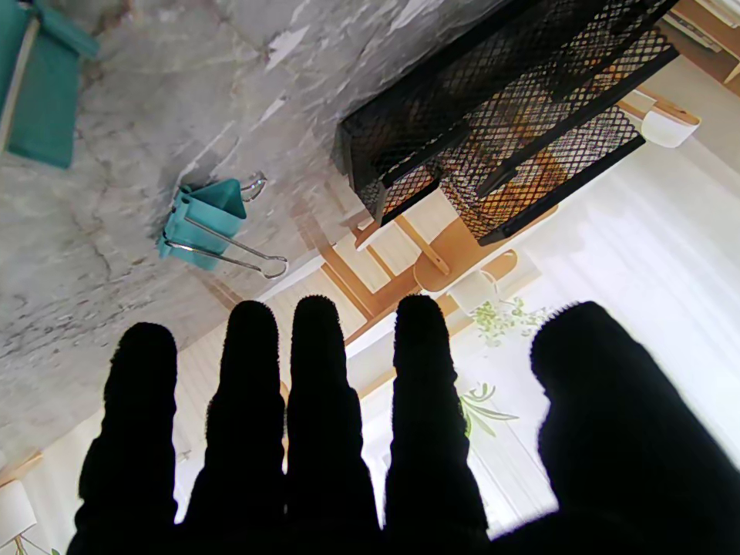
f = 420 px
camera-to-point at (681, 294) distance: 45.5 centimeters
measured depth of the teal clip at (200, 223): 17.7 centimeters
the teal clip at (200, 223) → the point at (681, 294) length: 48.2 centimeters
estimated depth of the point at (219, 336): 53.3 centimeters
